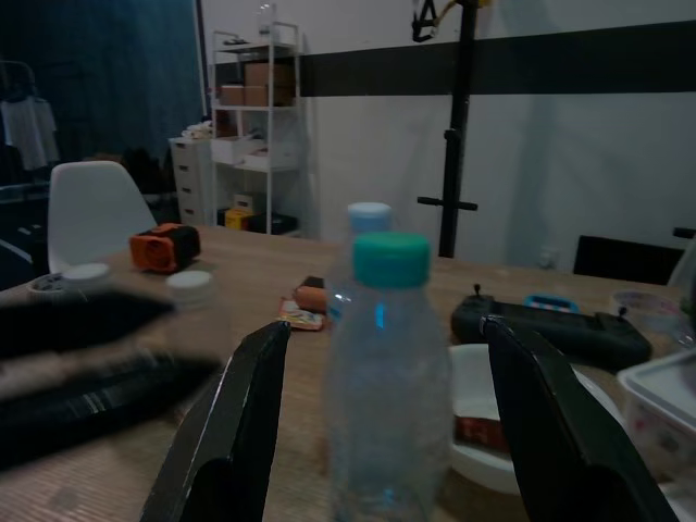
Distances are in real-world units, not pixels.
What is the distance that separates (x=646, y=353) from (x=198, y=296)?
44.3cm

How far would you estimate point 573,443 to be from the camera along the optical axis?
0.067 m

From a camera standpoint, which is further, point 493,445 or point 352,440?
point 493,445

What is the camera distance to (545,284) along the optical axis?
0.685 meters

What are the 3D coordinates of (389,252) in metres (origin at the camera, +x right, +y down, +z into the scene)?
(0.017, 0.000, 0.174)

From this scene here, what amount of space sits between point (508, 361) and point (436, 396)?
9.1cm

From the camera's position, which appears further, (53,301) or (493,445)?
(493,445)

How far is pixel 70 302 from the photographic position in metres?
0.193

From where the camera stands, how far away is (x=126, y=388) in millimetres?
143

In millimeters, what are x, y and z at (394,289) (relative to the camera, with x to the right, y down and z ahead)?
(19, 15, 177)

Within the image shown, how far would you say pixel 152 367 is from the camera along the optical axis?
0.150 m

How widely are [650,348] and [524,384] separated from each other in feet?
1.518

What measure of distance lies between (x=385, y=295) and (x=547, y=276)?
2.042 feet

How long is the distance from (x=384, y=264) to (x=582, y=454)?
0.375 feet

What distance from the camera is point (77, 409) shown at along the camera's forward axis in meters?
0.134

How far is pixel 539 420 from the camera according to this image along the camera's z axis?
0.256 feet

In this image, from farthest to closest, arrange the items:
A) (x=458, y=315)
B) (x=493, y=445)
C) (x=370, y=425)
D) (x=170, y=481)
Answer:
(x=458, y=315) > (x=493, y=445) > (x=370, y=425) > (x=170, y=481)

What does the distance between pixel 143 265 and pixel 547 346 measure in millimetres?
765

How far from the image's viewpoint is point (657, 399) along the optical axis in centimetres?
26.6

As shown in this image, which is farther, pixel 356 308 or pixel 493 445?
pixel 493 445

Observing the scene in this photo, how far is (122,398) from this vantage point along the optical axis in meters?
0.142

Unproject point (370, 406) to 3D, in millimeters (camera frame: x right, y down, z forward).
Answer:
(10, 61, 176)

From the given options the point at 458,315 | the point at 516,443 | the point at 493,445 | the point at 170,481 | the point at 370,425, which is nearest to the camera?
the point at 170,481
